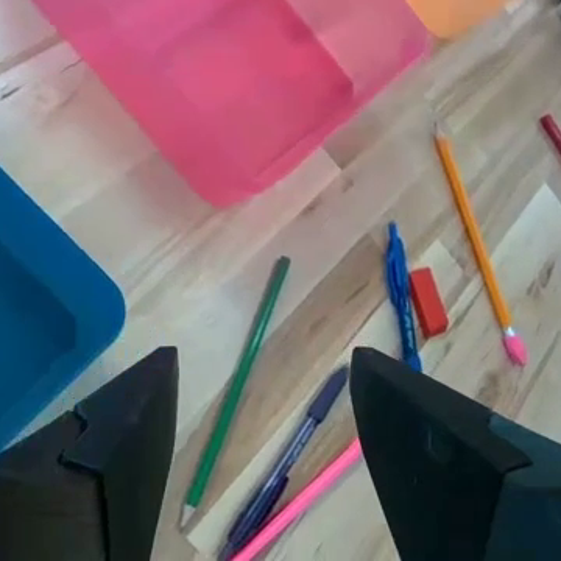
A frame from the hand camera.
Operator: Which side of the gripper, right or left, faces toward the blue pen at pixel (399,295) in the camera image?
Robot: right
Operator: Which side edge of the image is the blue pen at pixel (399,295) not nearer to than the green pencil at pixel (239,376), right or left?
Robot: left
